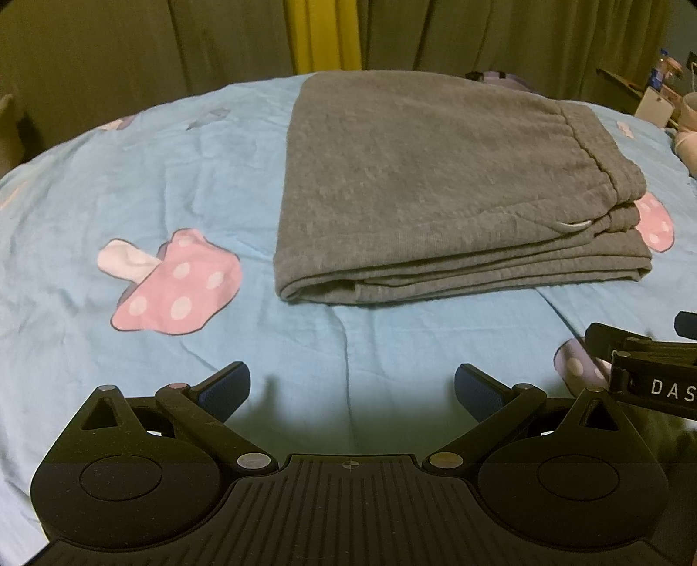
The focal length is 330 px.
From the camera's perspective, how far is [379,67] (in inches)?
40.46

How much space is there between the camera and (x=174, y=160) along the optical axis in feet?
1.046

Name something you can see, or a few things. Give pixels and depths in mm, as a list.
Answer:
- light blue bed sheet (130, 182): 301 mm

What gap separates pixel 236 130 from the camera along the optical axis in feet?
1.132

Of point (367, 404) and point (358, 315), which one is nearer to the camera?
point (367, 404)

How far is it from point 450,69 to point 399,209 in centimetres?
119.0

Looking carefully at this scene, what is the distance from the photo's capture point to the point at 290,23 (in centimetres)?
82.4

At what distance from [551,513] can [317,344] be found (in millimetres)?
178

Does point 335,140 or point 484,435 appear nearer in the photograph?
point 484,435

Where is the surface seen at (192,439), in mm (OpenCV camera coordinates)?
(-41, 38, 69)

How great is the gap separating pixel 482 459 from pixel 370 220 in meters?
0.174

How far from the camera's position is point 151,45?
2.492ft

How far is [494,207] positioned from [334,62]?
105.2 centimetres

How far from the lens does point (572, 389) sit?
7.26 inches

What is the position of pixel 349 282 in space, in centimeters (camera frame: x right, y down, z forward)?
(-0.5, -0.5, 21.5)

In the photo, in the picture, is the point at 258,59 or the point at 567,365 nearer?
the point at 567,365

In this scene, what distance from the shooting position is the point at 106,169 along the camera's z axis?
32.3cm

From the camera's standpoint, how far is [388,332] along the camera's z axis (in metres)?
0.218
